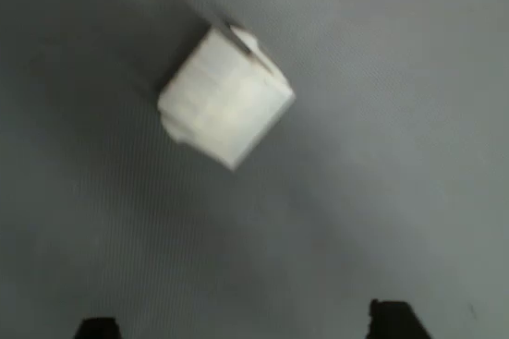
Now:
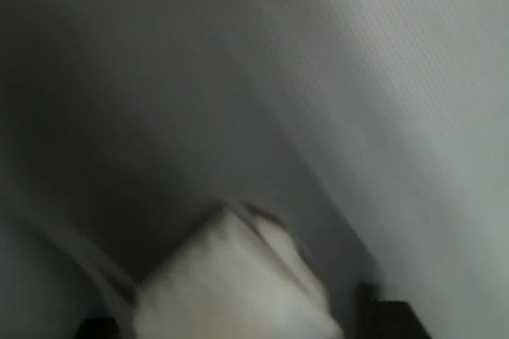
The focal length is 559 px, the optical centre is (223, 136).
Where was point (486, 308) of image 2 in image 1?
[413, 96]
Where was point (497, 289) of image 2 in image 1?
[419, 80]
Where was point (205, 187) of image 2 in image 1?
[192, 21]
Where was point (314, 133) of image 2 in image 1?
out of view
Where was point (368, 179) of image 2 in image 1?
[307, 1]
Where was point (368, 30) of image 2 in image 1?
out of view
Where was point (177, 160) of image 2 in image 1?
[169, 1]
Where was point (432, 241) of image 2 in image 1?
[363, 45]
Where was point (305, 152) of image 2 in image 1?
out of view
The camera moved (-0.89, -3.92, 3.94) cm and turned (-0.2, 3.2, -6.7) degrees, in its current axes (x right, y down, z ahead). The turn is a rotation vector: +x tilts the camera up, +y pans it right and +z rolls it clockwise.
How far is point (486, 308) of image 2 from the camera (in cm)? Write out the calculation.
In image 1: (413, 96)
Lens distortion: small
Without the rotation = (413, 96) rotated by (0.2, -3.2, 6.7) degrees = (382, 115)
Disparity in y = 115 - 308 = -193 px
Pixels from centre = 115 - 136 = -21 px
Depth = (focal length × move down - pixels from centre × move ahead) / disparity = (559 × (-3.92) - (-21) × 3.94) / (-193) = (-2191.28 - (-82.74)) / (-193) = -2108.54 / (-193) = 10.9 cm
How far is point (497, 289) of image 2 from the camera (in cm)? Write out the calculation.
In image 1: (419, 80)
Lens distortion: small
Without the rotation = (419, 80) rotated by (0.2, -3.2, 6.7) degrees = (390, 100)
Disparity in y = 100 - 289 = -189 px
Pixels from centre = 100 - 136 = -36 px
Depth = (focal length × move down - pixels from centre × move ahead) / disparity = (559 × (-3.92) - (-36) × 3.94) / (-189) = (-2191.28 - (-141.84)) / (-189) = -2049.44 / (-189) = 10.8 cm
